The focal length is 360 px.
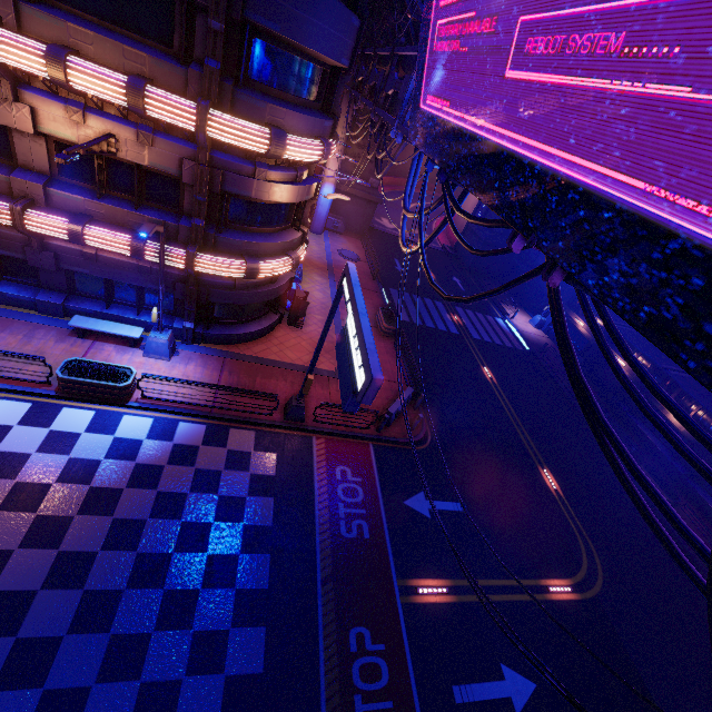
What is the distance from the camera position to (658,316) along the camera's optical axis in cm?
325

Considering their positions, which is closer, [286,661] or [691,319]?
[691,319]

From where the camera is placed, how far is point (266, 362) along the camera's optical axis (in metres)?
17.1

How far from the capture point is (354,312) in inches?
363

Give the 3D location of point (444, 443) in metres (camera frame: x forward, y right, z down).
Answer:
(17.47, 4.34, 4.29)

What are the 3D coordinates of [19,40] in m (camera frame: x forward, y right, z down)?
(9.02, -8.52, -7.99)

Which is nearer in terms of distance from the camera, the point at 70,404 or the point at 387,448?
the point at 70,404

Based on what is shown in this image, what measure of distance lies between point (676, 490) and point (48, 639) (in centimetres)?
2924

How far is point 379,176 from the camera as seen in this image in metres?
16.8

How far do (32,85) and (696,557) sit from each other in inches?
1266

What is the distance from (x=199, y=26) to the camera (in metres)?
10.1

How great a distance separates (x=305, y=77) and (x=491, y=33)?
842 cm

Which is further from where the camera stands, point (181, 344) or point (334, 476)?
point (181, 344)

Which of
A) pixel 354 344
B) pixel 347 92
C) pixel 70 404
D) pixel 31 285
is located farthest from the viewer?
pixel 347 92

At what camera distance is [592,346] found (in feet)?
95.6

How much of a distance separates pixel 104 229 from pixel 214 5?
7.53 m

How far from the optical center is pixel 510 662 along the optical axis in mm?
11047

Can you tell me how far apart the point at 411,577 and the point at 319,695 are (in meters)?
4.22

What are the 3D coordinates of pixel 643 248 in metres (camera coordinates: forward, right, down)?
(3.37, 2.72, -1.01)

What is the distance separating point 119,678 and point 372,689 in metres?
6.10

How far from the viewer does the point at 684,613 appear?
1480cm

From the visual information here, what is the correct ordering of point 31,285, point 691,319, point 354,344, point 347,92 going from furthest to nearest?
point 347,92 → point 31,285 → point 354,344 → point 691,319

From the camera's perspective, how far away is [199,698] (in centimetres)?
818
